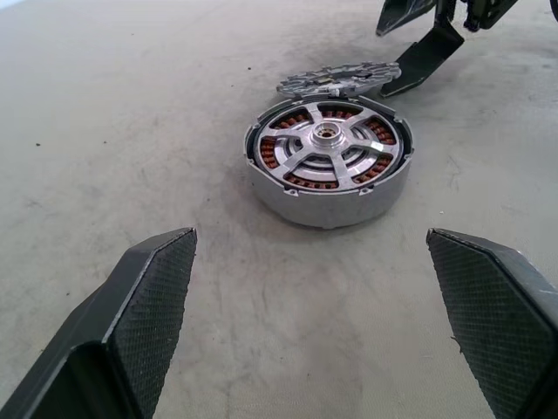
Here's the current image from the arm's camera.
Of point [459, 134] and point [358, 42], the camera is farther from point [358, 42].
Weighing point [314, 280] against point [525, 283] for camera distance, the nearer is point [525, 283].
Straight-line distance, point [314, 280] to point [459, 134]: 5.5 inches.
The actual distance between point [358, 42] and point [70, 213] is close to 11.1 inches.
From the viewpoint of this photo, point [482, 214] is 6.8 inches away.
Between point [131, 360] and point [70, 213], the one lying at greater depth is point [70, 213].
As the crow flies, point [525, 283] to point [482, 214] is 4.8 inches.
